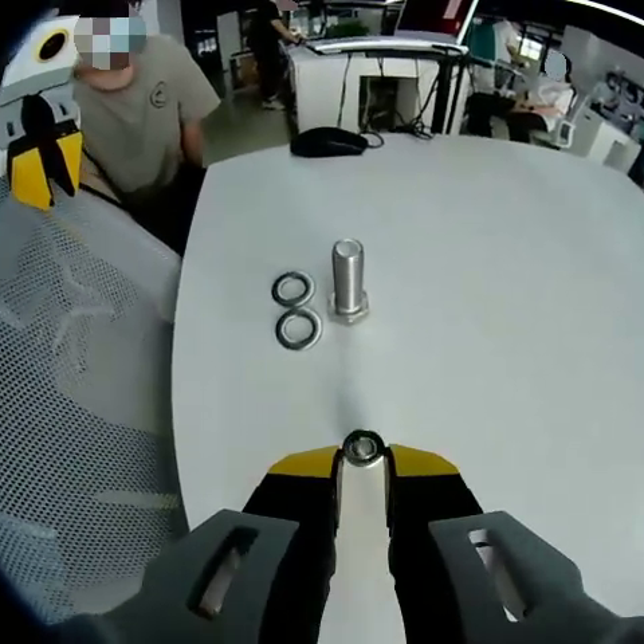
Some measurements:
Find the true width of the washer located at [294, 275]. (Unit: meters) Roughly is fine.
0.04 m

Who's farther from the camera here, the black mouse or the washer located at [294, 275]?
the black mouse

